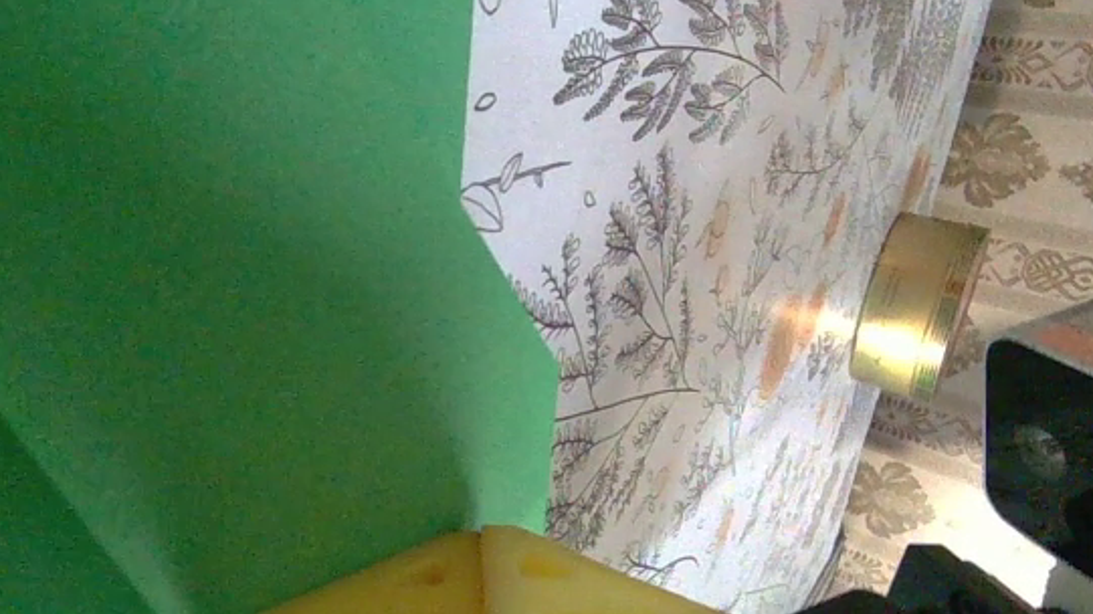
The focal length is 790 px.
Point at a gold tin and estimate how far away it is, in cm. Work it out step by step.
Pixel: (906, 334)
Edge pixels: (886, 393), (944, 218)
Span in the image = √((944 - 886)² + (393 - 218)²) = 184 px
Real span ≈ 9.5 cm
Distance = focal length × real span / span in the image = 790 × 9.5 / 184 = 40.8 cm
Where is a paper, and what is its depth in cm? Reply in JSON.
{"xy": [178, 158], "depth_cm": 5.8}
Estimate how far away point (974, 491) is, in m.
0.601
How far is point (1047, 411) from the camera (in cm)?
13.4
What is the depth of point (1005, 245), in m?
0.569
